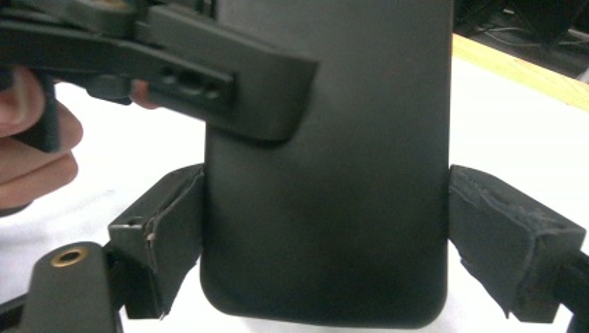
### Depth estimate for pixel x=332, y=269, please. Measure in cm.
8.5 cm

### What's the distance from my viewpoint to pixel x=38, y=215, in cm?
23.3 cm

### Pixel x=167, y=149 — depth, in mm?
278 mm

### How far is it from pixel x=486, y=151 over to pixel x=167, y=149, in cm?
29.2 cm

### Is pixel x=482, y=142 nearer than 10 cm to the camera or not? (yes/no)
no

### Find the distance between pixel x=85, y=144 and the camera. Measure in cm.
28.1 cm

